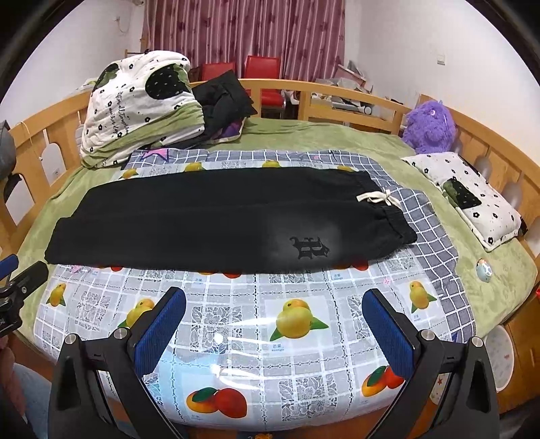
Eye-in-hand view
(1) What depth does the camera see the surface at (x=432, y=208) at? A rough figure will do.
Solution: 46 cm
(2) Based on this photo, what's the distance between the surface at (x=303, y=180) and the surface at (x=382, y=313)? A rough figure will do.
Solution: 50 cm
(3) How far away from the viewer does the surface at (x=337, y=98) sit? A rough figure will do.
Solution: 171 cm
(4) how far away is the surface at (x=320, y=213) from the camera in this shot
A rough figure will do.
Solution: 44 cm
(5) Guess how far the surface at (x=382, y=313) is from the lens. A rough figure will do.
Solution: 9 cm
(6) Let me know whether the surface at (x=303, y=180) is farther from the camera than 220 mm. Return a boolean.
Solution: True
